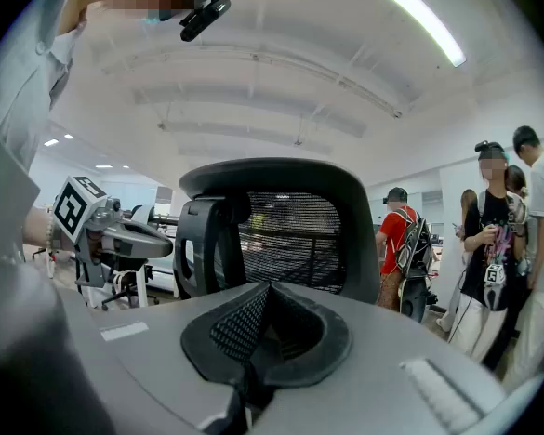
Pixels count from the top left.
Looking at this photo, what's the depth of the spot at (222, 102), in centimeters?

The camera is 245.2 centimeters from the spot at (222, 102).

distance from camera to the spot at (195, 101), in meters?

Estimated at 2.302 meters.

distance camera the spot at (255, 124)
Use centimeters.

It's about 309.8 centimeters away.

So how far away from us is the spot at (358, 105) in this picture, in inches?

Maybe 91.1 inches.

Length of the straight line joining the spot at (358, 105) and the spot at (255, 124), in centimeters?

Just about 246.3 centimeters.

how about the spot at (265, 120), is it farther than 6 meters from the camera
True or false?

False

